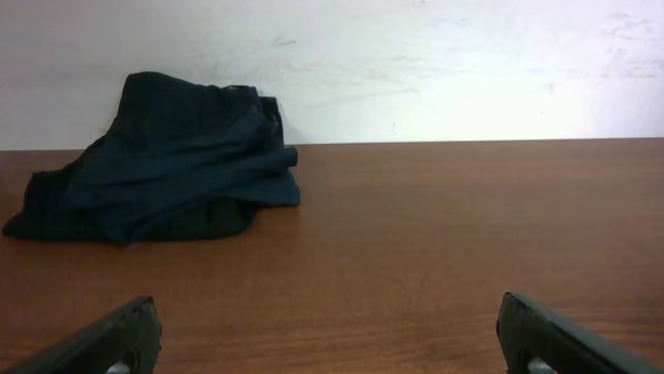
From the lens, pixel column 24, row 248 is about 38 cm away.
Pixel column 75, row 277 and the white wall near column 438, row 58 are 57 cm apart.
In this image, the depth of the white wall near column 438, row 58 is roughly 57 cm.
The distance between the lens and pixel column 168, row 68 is 57 cm.
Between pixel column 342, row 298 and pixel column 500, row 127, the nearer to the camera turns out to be pixel column 342, row 298.
